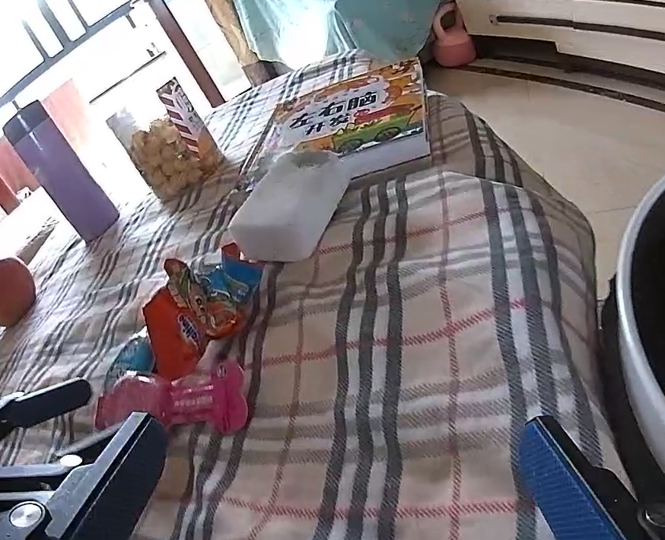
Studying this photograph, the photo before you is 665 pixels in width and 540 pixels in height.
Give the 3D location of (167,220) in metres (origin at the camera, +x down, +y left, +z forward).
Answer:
(-0.052, 0.172, 0.466)

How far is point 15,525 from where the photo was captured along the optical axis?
62 millimetres

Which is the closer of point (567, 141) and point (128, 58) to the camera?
point (567, 141)

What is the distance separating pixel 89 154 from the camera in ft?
11.13

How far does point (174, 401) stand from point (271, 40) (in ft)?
7.26

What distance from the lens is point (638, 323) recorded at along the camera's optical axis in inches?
5.48

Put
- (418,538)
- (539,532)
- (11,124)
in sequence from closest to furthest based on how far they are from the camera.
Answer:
(539,532), (418,538), (11,124)

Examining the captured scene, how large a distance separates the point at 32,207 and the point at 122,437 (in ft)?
7.07

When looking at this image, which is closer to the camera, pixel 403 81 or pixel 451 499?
pixel 451 499

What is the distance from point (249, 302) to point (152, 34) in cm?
397.5

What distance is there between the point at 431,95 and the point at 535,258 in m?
0.28

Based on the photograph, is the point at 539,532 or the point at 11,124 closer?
the point at 539,532

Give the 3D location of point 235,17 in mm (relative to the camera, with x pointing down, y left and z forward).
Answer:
(-1337, 514, 2188)

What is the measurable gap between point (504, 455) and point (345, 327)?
102 mm

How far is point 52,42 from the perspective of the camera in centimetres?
302.3

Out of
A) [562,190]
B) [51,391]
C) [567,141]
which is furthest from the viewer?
[567,141]

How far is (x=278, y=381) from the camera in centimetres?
22.6

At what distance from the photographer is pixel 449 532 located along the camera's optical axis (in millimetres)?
137

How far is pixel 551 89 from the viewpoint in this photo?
1322 millimetres

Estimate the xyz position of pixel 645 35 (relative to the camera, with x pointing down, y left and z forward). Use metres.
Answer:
(-0.662, -0.861, 0.964)

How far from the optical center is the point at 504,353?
0.17 m

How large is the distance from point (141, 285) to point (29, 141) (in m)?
0.29

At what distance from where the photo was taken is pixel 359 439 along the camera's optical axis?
0.18 metres
